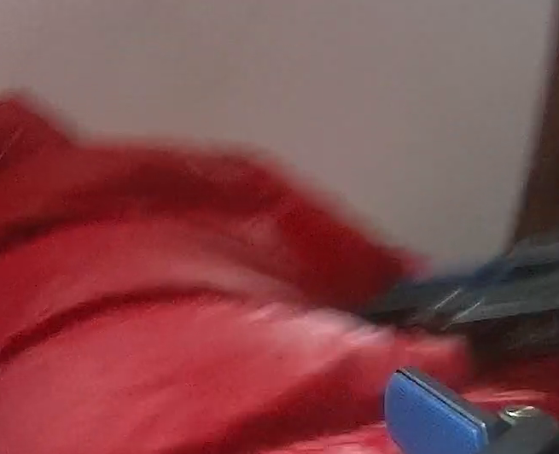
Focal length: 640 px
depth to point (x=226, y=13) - 0.53 meters
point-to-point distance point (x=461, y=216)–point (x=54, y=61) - 0.56 meters
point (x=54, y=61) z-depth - 0.46 meters
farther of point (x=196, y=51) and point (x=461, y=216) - point (x=461, y=216)
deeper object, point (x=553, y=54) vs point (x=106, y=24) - point (x=553, y=54)
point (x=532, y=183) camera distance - 0.93 meters
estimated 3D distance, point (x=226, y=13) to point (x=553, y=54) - 0.57 meters
